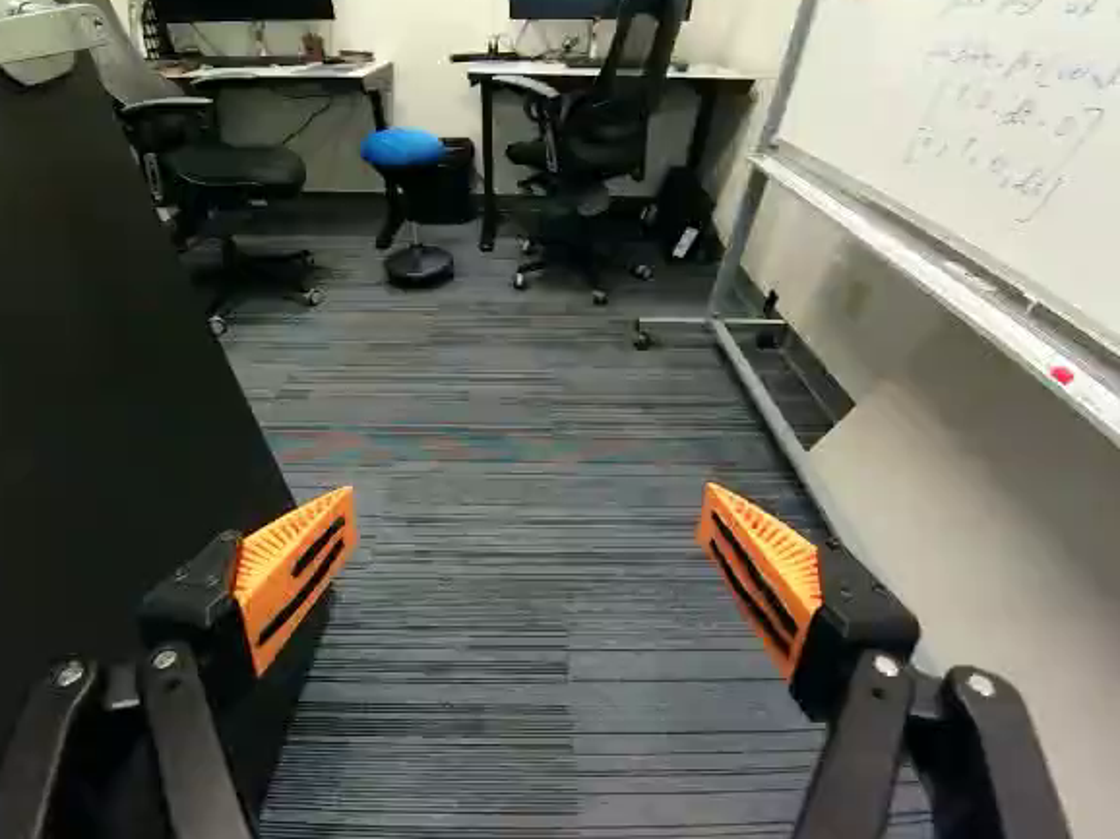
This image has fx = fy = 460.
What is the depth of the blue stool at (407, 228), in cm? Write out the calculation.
Actual size ≈ 61.5 cm
Edge pixels: (402, 128), (411, 286)
Size in pixels = √((411 − 402)² + (286 − 128)²) = 158 px
Distance from the camera = focal length × actual size / size in pixels = 460 × 61.5 / 158 = 179.1 cm
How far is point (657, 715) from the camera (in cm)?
85.1
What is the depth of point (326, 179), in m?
2.780
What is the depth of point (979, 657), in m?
0.771
